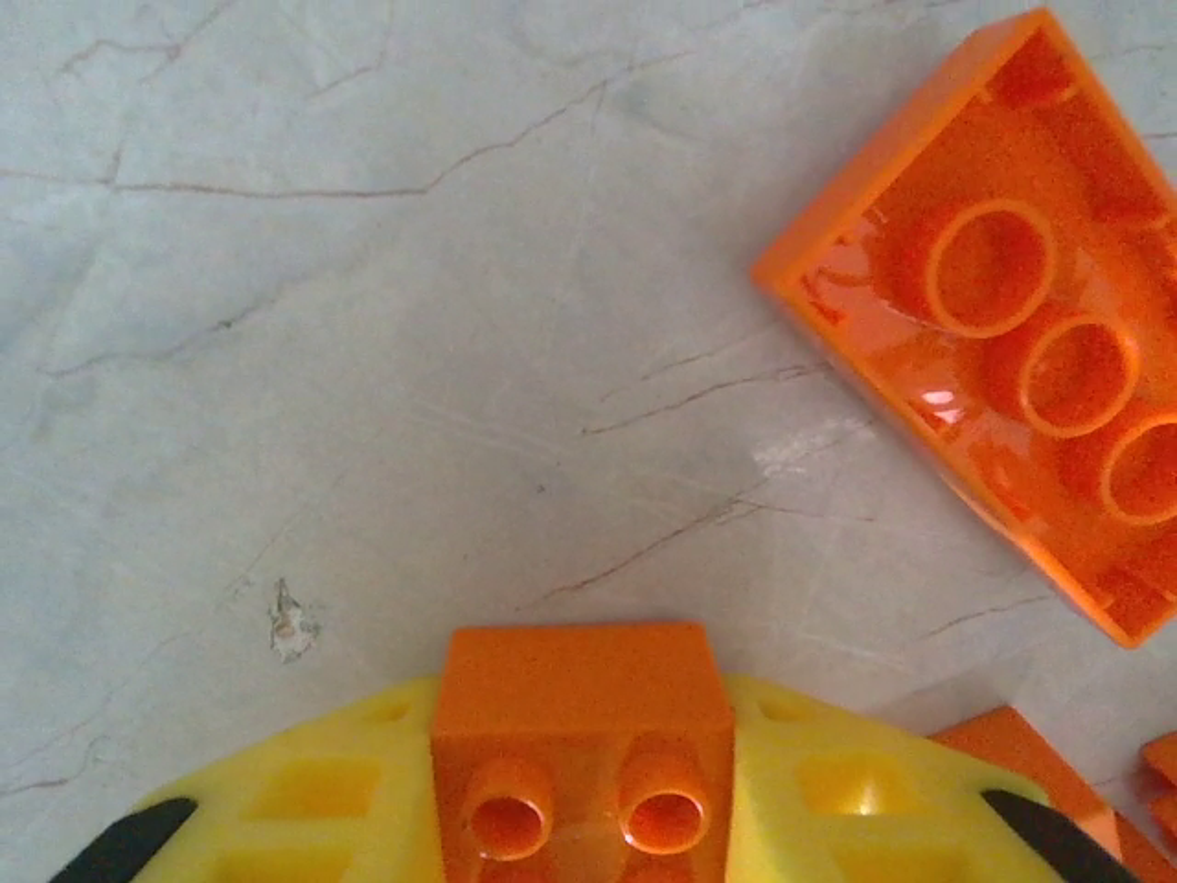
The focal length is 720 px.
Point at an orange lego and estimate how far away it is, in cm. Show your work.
Location: (582, 736)
Edge pixels: (433, 753), (731, 753)
Apparent span = 731 - 433 = 298 px
Physical span ≈ 3.0 cm
Depth = focal length × physical span / apparent span = 720 × 3.0 / 298 = 7.2 cm
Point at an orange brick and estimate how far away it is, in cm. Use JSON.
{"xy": [999, 736], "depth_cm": 9.9}
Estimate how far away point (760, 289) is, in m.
0.080
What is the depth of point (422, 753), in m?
0.071
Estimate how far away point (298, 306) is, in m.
0.076
